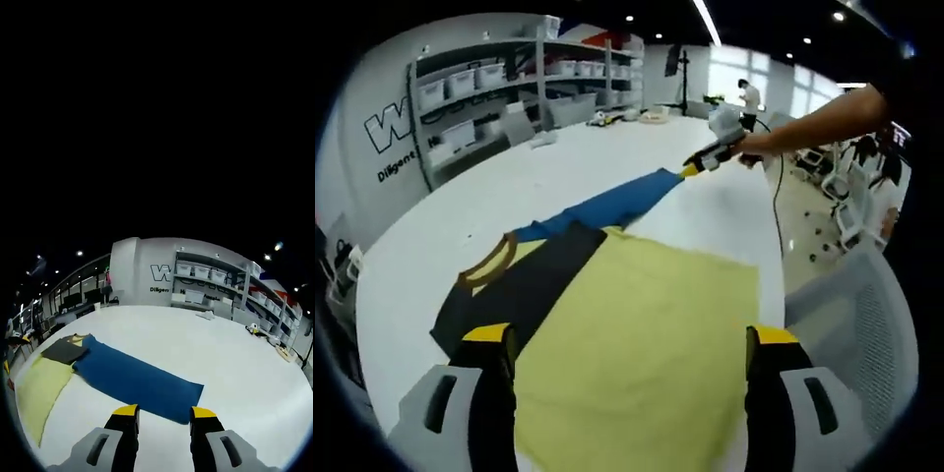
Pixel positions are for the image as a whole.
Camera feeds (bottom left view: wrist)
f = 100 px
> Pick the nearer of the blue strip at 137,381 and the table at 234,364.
The blue strip is nearer.
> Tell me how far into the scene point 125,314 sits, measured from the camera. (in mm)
It's 612 millimeters away.
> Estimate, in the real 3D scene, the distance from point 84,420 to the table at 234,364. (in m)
That's roughly 0.392 meters.
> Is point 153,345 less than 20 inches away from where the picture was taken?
yes
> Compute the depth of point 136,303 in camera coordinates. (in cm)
The camera is 236.2 centimeters from point 136,303.
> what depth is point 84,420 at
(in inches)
The camera is 4.5 inches from point 84,420.
